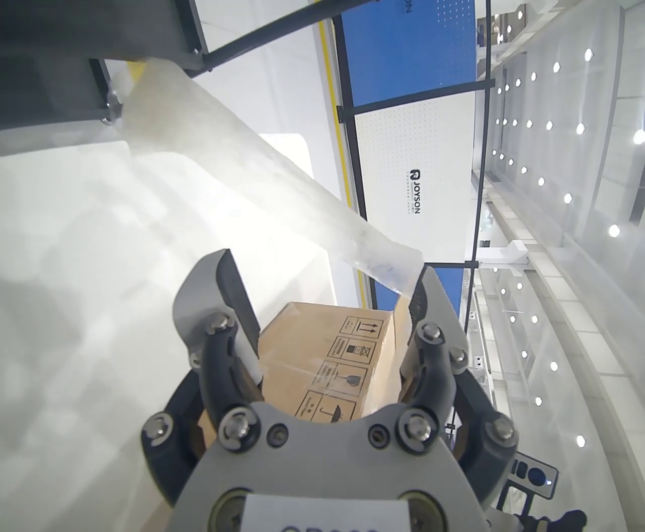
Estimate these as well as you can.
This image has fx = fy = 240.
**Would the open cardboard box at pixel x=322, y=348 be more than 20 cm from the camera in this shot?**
Yes.

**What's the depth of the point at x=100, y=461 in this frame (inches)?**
6.2 in or so.

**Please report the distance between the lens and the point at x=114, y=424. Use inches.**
6.6 in, roughly.

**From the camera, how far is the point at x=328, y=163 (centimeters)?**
Estimated at 193.9 cm.

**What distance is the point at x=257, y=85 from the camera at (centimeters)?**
The depth is 113.7 cm.

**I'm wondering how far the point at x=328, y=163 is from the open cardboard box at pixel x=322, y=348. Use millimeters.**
Around 1904 mm.

